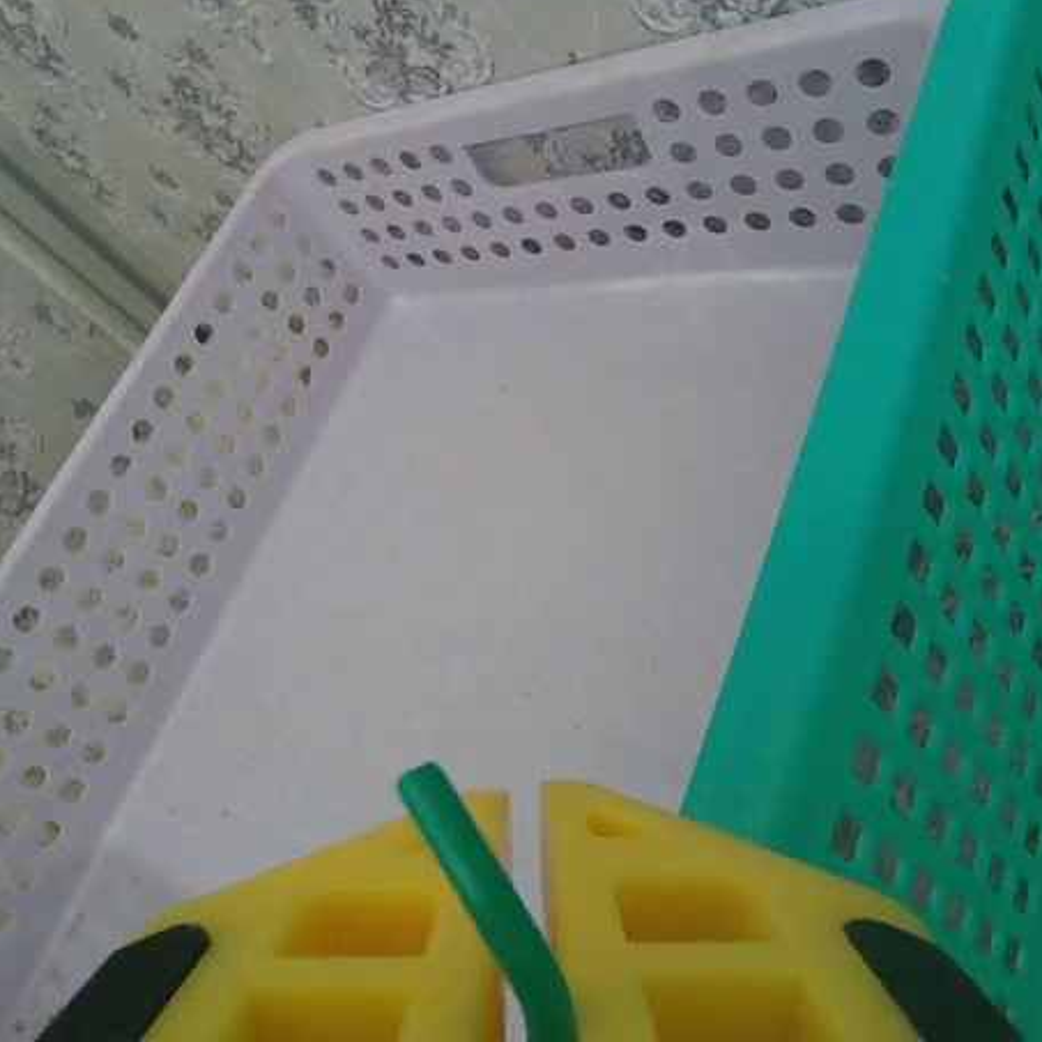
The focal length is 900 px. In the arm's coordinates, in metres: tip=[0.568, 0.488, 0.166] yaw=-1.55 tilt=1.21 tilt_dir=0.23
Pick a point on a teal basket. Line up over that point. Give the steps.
Teal basket: pixel (985, 698)
Spot straight below the gripper: (839, 1029)
Offset right in the image ≈ 0.047 m
Offset up in the image ≈ 0.037 m
Image right, in the arm's axes = (cos(yaw), sin(yaw)) = (cos(-1.55), sin(-1.55)) = (0.021, -1.000)
Image up, in the arm's axes = (-sin(yaw), cos(yaw)) = (1.000, 0.021)
Move = offset right · image right + offset up · image up = 0.047 · (0.021, -1.000) + 0.037 · (1.000, 0.021) = (0.038, -0.046) m
New position = tip + move = (0.568, 0.488) + (0.038, -0.046) = (0.606, 0.442) m
Length of the move = √(0.038² + (-0.046)²) = 0.060 m
Lined up already (within 0.02 m)? 0.060 ≥ 0.02, so no
